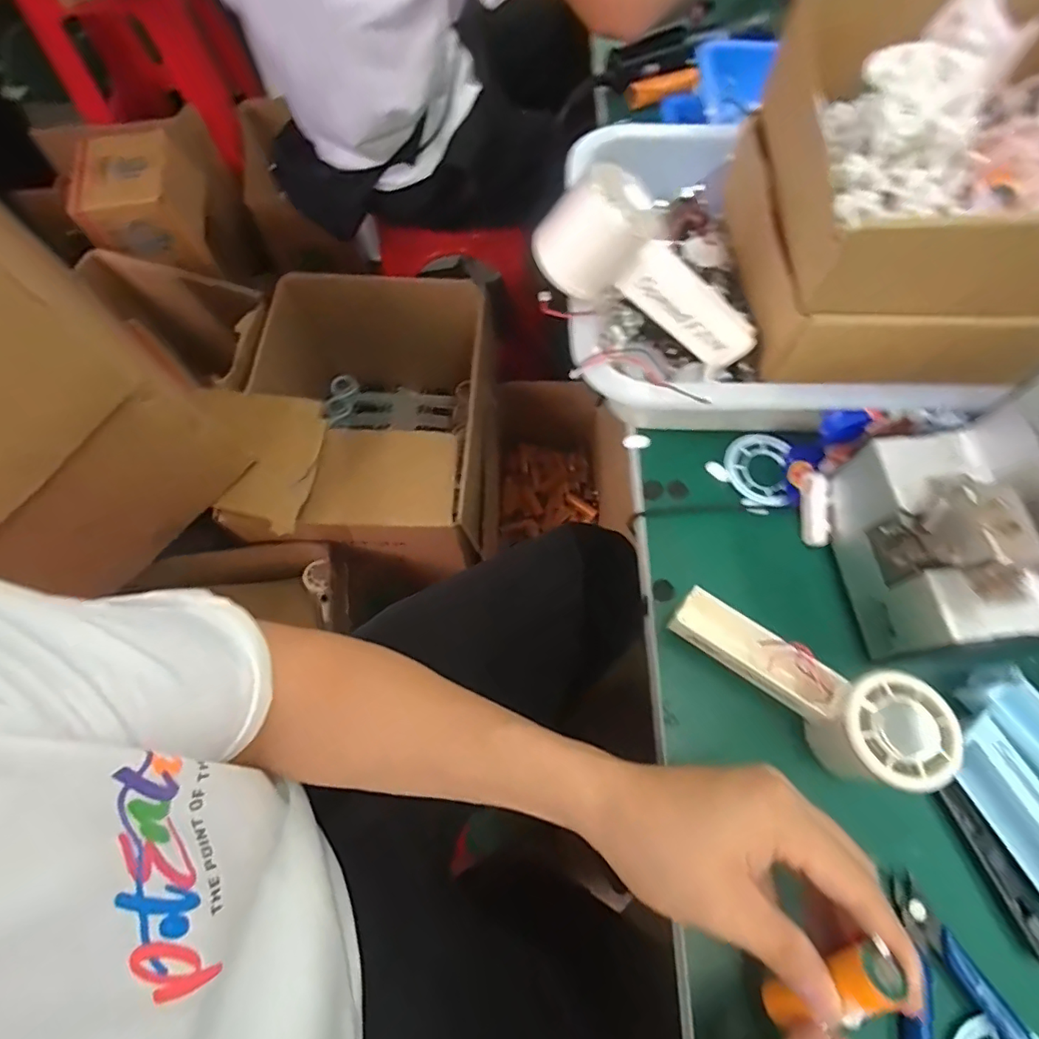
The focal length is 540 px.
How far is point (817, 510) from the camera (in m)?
0.379
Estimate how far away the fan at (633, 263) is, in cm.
35.2
